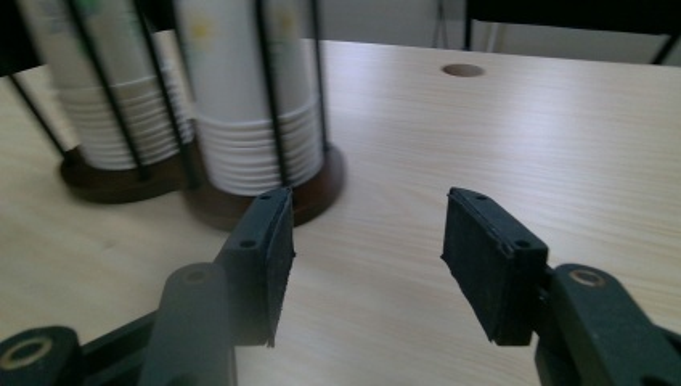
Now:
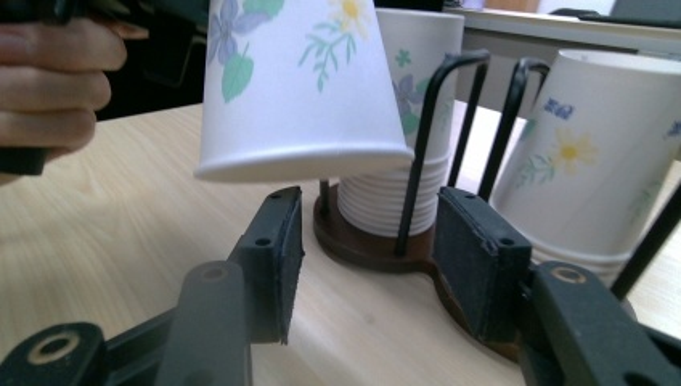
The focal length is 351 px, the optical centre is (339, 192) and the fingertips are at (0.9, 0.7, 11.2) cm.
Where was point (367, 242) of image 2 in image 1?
[112, 179]
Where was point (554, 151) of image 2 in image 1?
[190, 34]
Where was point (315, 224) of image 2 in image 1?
[59, 179]
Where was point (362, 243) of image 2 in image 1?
[109, 182]
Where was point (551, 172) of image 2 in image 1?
[199, 55]
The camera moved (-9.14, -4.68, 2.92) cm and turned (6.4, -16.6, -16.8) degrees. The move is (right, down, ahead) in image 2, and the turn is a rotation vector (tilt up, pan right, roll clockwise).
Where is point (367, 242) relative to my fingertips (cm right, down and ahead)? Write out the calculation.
Match in image 1: (112, 179)
Lens distortion: small
Corrected for the turn = (112, 179) rotated by (-6.4, 16.6, 16.8) degrees = (242, 174)
Parallax in x = 242 - 367 = -125 px
Pixels from centre = 242 - 339 = -97 px
Depth = (focal length · move right - pixels from centre · move ahead) / parallax = (351 · (-9.14) - (-97) · 2.92) / (-125) = (-3208.14 - (-283.24)) / (-125) = -2924.9 / (-125) = 23.4 cm
Right of the camera = (x - centre x) · depth / focal length = (367 - 339) · 23.4 / 351 = 1.9 cm
Down from the camera = (y - centre y) · depth / focal length = (242 - 192) · 23.4 / 351 = 3.3 cm
From the fingertips = (right, down, depth) - fingertips = (1.9, 3.3, 23.4) - (0.9, 0.7, 11.2) = (1.0, 2.6, 12.2) cm
Between the fingers? no
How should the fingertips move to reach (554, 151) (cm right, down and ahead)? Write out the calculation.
Match in image 1: (190, 34)
Lens distortion: small
Corrected for the turn = (190, 34) rotated by (-6.4, 16.6, 16.8) degrees = (343, 68)
Parallax in x = 343 - 554 = -211 px
Pixels from centre = 343 - 339 = 4 px
Depth = (focal length · move right - pixels from centre · move ahead) / parallax = (351 · (-9.14) - 4 · 2.92) / (-211) = (-3208.14 - 11.68) / (-211) = -3219.82 / (-211) = 15.3 cm
Right of the camera = (x - centre x) · depth / focal length = (554 - 339) · 15.3 / 351 = 9.4 cm
Down from the camera = (y - centre y) · depth / focal length = (151 - 192) · 15.3 / 351 = -1.8 cm
From the fingertips = (right, down, depth) - fingertips = (9.4, -1.8, 15.3) - (0.9, 0.7, 11.2) = (8.5, -2.5, 4.1) cm
Between the fingers? no
